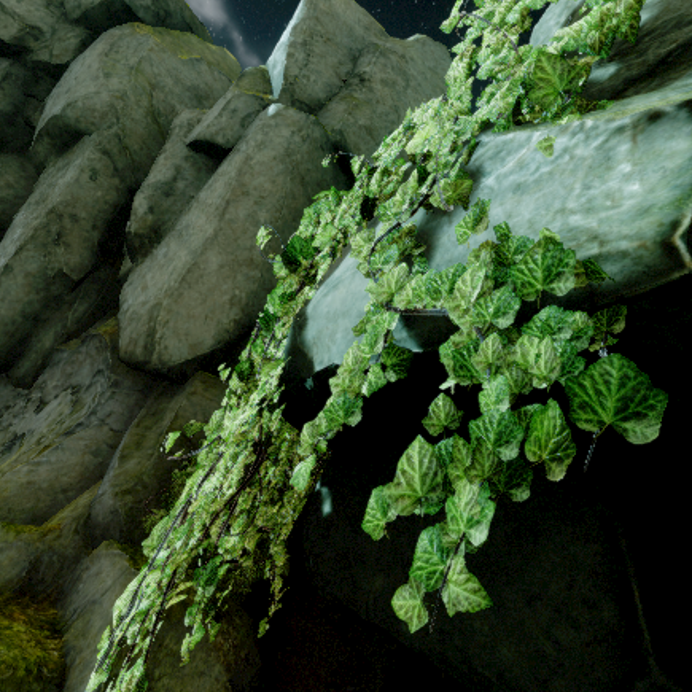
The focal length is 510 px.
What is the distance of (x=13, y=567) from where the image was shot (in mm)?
6076

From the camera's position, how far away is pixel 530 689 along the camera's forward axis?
7.61 feet

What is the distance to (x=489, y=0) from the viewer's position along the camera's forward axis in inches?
96.3

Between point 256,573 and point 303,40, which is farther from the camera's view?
point 303,40

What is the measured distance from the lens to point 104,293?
32.5 ft

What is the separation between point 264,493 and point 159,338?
139 inches

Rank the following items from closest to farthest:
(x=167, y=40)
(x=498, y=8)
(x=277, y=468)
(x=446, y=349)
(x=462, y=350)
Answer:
(x=462, y=350) < (x=446, y=349) < (x=498, y=8) < (x=277, y=468) < (x=167, y=40)

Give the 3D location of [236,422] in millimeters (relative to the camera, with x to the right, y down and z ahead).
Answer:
(-617, 424, 3051)

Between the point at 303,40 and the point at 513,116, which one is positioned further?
the point at 303,40

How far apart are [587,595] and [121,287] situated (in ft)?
29.6

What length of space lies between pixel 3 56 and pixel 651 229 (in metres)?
15.4

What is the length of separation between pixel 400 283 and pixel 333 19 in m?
10.4

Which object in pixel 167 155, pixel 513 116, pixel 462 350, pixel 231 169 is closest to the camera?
pixel 462 350

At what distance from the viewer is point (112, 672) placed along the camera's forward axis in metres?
4.66

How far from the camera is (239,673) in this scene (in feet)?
16.1

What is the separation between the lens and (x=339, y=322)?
105 inches

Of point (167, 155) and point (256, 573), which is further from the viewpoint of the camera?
point (167, 155)

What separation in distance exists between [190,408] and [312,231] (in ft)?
14.3

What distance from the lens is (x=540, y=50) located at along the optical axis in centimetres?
178

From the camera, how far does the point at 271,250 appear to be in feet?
26.6

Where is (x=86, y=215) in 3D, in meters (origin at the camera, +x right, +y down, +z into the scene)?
(-4.72, -2.43, 9.60)

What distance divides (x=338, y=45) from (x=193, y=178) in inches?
165

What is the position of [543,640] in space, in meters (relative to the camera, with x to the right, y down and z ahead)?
(0.87, 1.28, 2.29)
